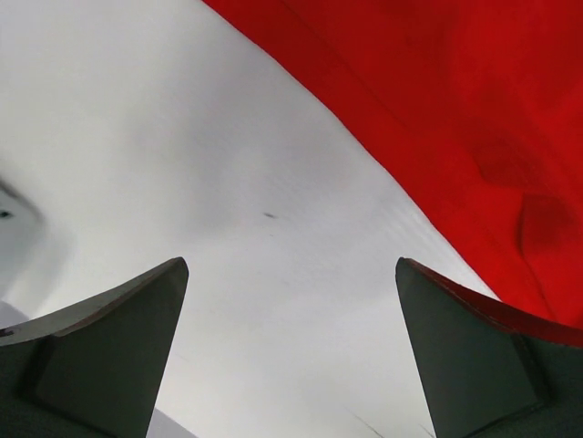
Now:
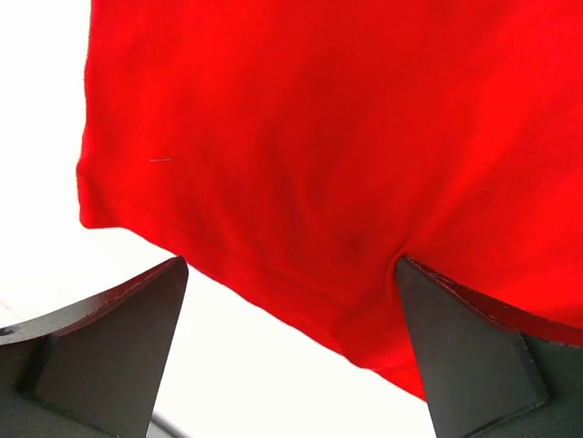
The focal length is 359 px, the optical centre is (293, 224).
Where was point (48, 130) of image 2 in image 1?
out of view
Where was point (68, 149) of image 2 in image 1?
out of view
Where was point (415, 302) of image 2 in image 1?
on the gripper
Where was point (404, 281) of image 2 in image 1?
on the gripper
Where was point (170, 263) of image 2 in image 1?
on the gripper
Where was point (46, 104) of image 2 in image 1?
out of view
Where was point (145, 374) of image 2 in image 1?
on the gripper
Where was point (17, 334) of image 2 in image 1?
on the gripper
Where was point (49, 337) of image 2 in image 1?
on the gripper
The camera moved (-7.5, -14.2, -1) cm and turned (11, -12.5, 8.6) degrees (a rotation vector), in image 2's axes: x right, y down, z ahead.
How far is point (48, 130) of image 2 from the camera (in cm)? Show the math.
Same point in image 1: out of view, so can't triangulate
Estimated depth ≈ 18.9 cm
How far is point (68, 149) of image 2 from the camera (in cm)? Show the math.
Same point in image 1: out of view, so can't triangulate
Estimated depth ≈ 19.1 cm
